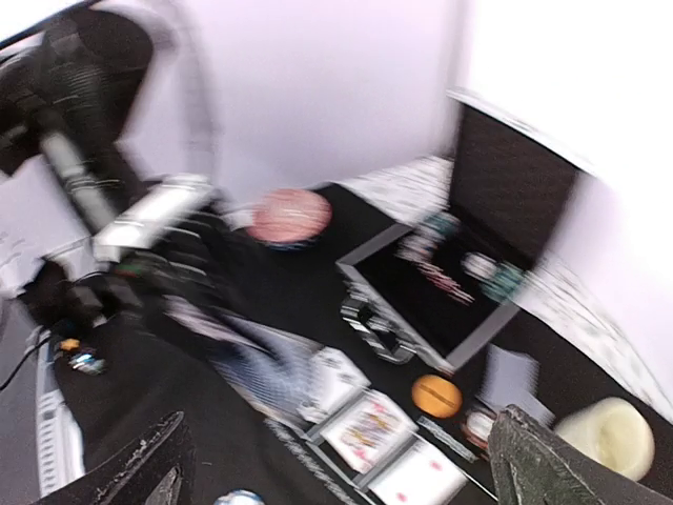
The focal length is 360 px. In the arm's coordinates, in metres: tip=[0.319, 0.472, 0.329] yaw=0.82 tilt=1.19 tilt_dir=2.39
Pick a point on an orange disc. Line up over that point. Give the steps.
Orange disc: at (435, 395)
Going straight down, the gripper lands at: (345, 497)
Gap right in the picture ≈ 0.113 m
Gap up in the picture ≈ 0.116 m
Picture right, in the arm's axes = (cos(yaw), sin(yaw)) = (cos(0.82), sin(0.82)) = (0.682, 0.731)
Picture up, in the arm's axes = (-sin(yaw), cos(yaw)) = (-0.731, 0.682)
Move = gap right × picture right + gap up × picture up = 0.113 × (0.682, 0.731) + 0.116 × (-0.731, 0.682) = (-0.008, 0.162) m
Target = tip + move = (0.319, 0.472) + (-0.008, 0.162) = (0.311, 0.634) m
Length of the move = √((-0.008)² + 0.162²) = 0.162 m
Lined up before moving (within 0.02 m)? 0.162 ≥ 0.02, so no
